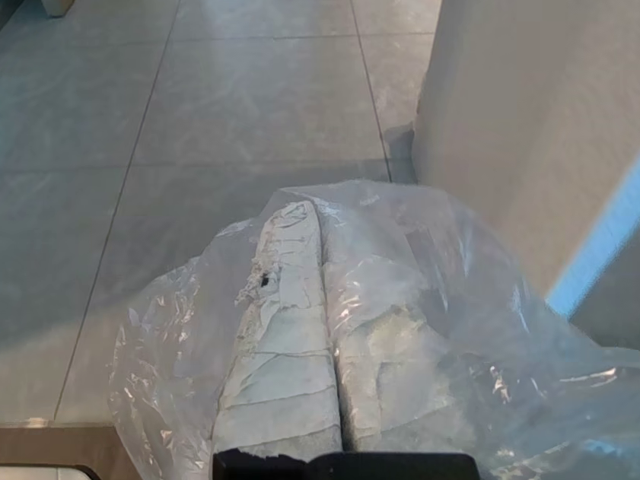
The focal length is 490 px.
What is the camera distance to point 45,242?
0.961m

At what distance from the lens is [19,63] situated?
1430 millimetres

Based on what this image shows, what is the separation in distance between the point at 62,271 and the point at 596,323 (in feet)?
3.251

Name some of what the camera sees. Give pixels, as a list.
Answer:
- trash bag [432, 337]

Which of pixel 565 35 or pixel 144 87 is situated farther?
pixel 144 87

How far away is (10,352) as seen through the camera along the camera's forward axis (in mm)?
795

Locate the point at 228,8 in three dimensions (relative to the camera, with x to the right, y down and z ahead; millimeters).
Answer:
(-323, -806, 1686)

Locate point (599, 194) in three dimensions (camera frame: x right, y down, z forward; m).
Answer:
(0.251, -0.041, 0.466)

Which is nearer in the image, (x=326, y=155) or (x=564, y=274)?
(x=564, y=274)

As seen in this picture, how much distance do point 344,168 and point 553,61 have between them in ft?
2.083

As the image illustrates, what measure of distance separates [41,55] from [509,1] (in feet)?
4.638

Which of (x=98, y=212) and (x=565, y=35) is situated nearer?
(x=565, y=35)

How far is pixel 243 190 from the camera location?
1083mm

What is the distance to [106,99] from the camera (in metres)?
1.309

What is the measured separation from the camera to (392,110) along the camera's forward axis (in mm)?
1294

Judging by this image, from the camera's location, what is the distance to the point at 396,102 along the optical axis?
1320 mm

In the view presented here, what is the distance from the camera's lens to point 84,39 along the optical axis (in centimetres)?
152.9

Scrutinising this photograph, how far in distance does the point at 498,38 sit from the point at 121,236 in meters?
0.764
